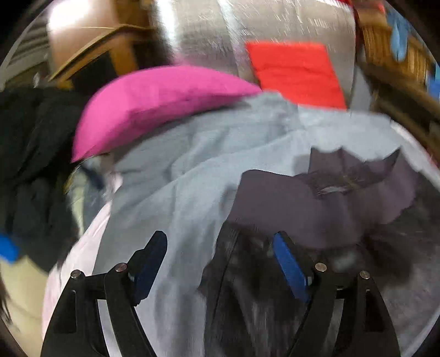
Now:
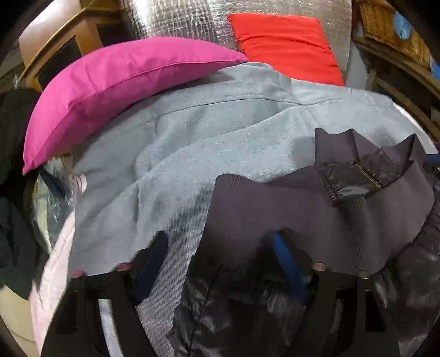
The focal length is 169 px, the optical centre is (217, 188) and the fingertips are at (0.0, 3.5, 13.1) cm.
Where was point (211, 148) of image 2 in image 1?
[232, 161]
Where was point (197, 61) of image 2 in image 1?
[225, 93]
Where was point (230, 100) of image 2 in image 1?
[248, 124]
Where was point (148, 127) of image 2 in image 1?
[184, 140]
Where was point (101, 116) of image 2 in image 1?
[149, 126]
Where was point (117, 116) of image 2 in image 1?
[158, 128]
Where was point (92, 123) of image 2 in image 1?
[140, 131]
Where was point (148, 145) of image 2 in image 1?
[182, 154]
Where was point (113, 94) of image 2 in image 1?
[162, 111]
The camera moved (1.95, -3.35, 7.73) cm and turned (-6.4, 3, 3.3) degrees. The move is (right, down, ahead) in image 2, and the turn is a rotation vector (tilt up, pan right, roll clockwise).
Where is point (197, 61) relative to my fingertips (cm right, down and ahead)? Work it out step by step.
Same point in image 1: (225, 93)
Lens distortion: too large to triangulate
Estimated depth: about 21.7 cm
Right of the camera: about -3.2 cm
Down from the camera: about -20.7 cm
Offset = (right, down, depth) - fingertips = (-3.2, -20.7, 21.7) - (0.0, 3.5, 13.1) = (-3.2, -24.2, 8.6) cm
Between the fingers? no
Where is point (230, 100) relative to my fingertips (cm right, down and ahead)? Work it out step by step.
Same point in image 1: (248, 124)
Lens distortion: too large to triangulate
Estimated depth: about 26.8 cm
Right of the camera: about 2.3 cm
Down from the camera: about -15.5 cm
Offset = (right, down, depth) - fingertips = (2.3, -15.5, 26.8) - (0.0, 3.5, 13.1) = (2.3, -19.0, 13.7) cm
Between the fingers? no
